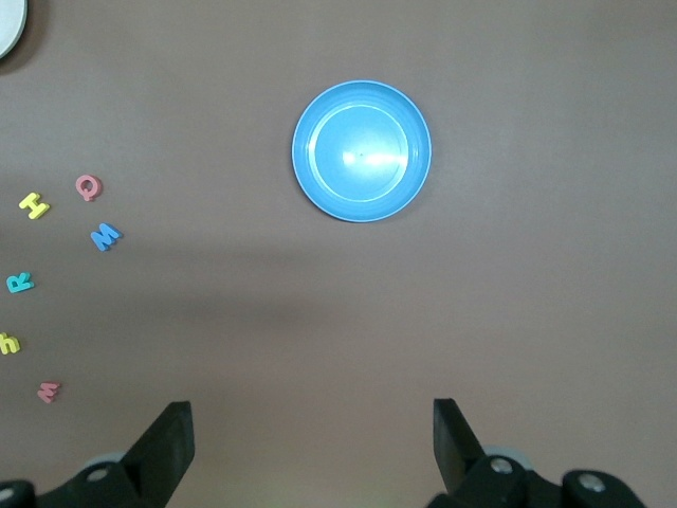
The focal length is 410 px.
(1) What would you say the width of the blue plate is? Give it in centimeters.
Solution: around 20 cm
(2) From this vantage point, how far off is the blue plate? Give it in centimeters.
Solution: around 60 cm
